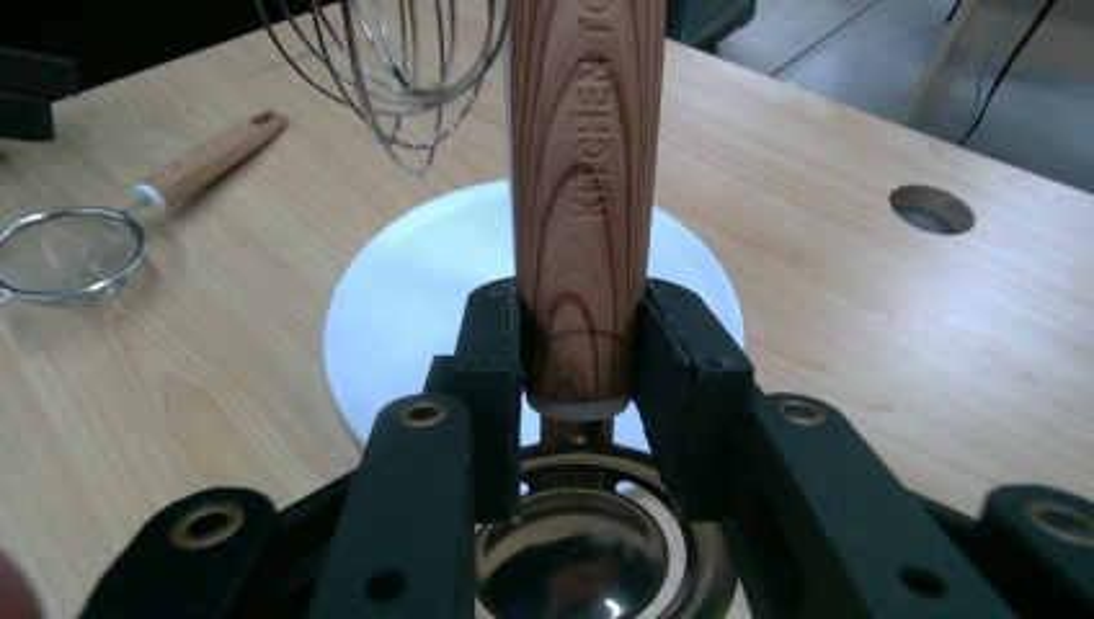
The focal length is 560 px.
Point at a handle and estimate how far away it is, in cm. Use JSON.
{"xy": [586, 42], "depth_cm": 8.3}
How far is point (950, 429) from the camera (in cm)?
25.3
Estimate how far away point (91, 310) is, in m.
0.297
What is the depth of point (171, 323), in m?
0.291
